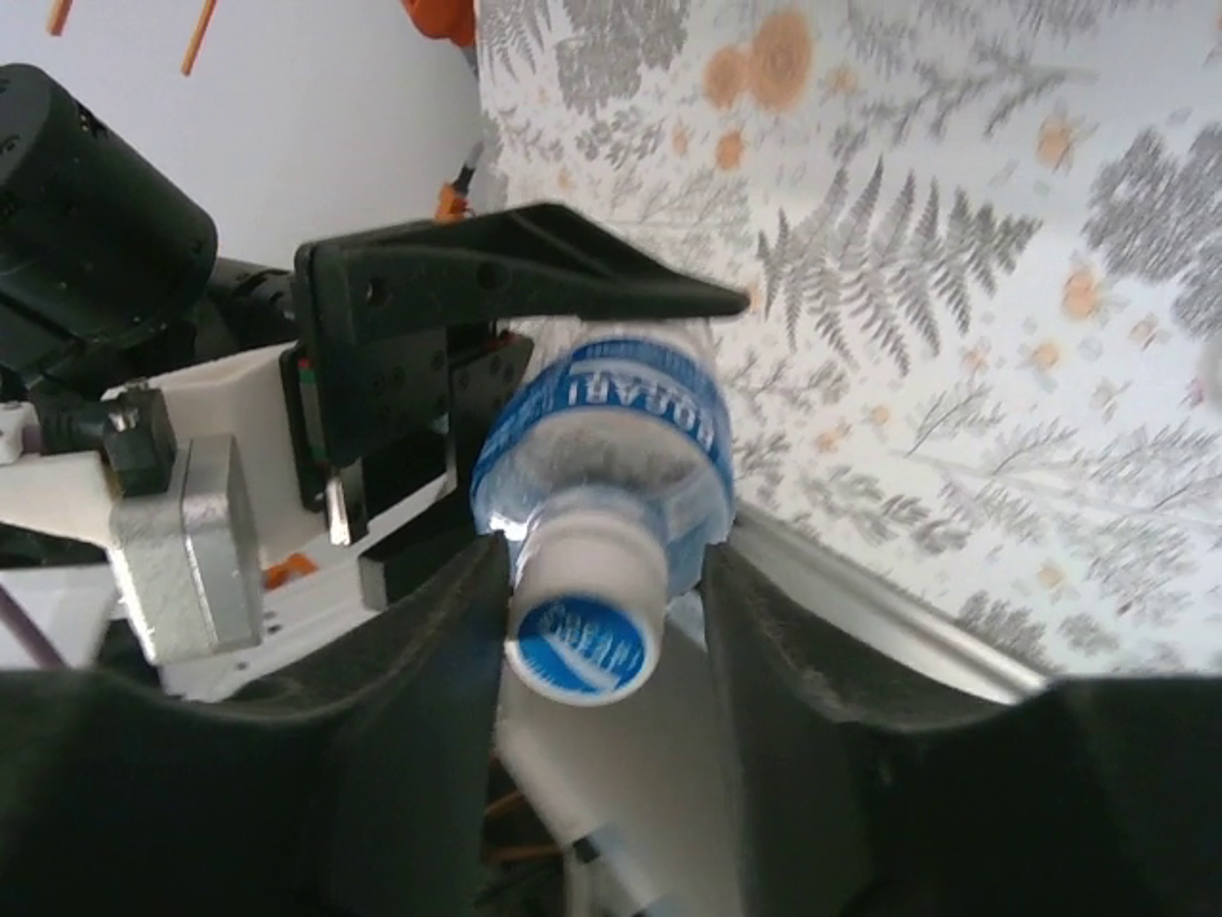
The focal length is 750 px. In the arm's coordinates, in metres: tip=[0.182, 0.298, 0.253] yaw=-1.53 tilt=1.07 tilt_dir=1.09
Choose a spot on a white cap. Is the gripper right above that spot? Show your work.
White cap: at (587, 612)
Where the gripper would land: (606, 552)
Offset right in the image ≈ 0.012 m (as if seen from straight overhead; perspective puts the point's pixel left of the landing spot)
Offset up in the image ≈ -0.002 m
Image right, in the arm's axes = (cos(yaw), sin(yaw)) = (cos(-1.53), sin(-1.53)) = (0.041, -0.999)
Image up, in the arm's axes = (-sin(yaw), cos(yaw)) = (0.999, 0.041)
Move = offset right × image right + offset up × image up = 0.012 × (0.041, -0.999) + (-0.002) × (0.999, 0.041) = (-0.002, -0.012) m
New position = tip + move = (0.182, 0.298) + (-0.002, -0.012) = (0.180, 0.286) m
Length of the move = √((-0.002)² + (-0.012)²) = 0.012 m
Lined up (within 0.02 m)? 0.012 < 0.02, so yes
